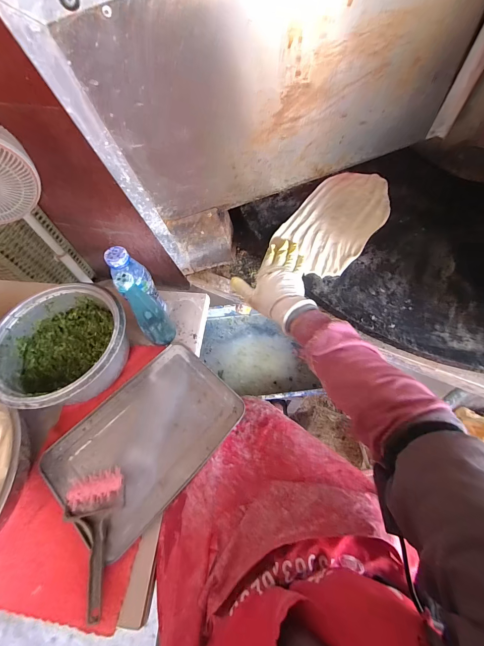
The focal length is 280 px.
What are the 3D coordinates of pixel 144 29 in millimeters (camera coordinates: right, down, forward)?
(-86, -262, 241)

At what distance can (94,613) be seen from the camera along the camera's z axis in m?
0.455

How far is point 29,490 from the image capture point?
55.2 cm

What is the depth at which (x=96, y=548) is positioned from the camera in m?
0.492

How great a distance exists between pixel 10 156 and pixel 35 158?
42.8 cm

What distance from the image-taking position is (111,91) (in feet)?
0.896

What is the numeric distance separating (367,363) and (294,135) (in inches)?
12.74

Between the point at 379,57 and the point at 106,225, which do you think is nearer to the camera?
the point at 379,57

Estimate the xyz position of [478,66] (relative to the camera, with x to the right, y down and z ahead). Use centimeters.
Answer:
(32.9, -35.8, 36.6)

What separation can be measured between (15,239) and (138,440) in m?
1.102

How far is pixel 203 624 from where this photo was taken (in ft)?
1.249

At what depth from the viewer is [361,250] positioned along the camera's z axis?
20.80 inches

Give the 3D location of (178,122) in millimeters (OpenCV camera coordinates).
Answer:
(-74, -238, 324)

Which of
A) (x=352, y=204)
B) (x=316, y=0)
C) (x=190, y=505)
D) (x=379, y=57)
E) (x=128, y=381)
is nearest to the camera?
(x=316, y=0)

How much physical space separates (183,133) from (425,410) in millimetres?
417

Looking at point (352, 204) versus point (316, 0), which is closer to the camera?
point (316, 0)

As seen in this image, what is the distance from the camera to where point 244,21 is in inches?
10.13

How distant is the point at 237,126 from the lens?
1.141 ft

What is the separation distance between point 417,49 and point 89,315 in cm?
71.6

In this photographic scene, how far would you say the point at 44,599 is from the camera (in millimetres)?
485

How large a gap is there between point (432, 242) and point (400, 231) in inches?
2.37

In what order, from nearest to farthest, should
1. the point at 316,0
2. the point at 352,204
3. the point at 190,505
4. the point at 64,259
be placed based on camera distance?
the point at 316,0 → the point at 190,505 → the point at 352,204 → the point at 64,259

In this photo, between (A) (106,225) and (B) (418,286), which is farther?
(A) (106,225)
